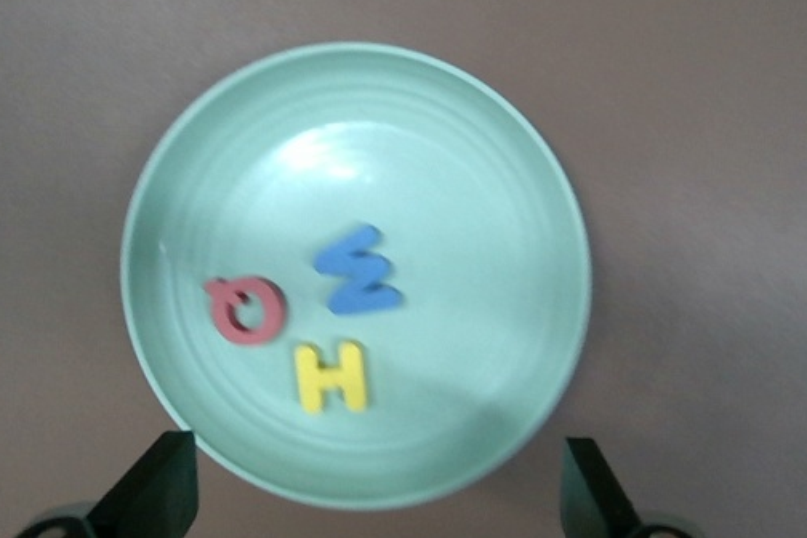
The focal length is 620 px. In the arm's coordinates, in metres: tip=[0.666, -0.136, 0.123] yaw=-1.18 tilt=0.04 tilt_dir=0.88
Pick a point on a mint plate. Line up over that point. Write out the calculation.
Mint plate: at (525, 186)
Going straight down, the gripper lands at: (402, 352)
Offset right in the image: about 0.056 m
Offset up in the image: about 0.075 m
Image right, in the arm's axes = (cos(yaw), sin(yaw)) = (cos(-1.18), sin(-1.18)) = (0.381, -0.925)
Image up, in the arm's axes = (-sin(yaw), cos(yaw)) = (0.925, 0.381)
Move = offset right * image right + offset up * image up = 0.056 * (0.381, -0.925) + 0.075 * (0.925, 0.381) = (0.091, -0.023) m
Target = tip + move = (0.666, -0.136) + (0.091, -0.023) = (0.757, -0.159) m
Distance to move = sqrt(0.091^2 + (-0.023)^2) = 0.094 m
Lined up already (within 0.02 m)? 0.094 >= 0.02, so no
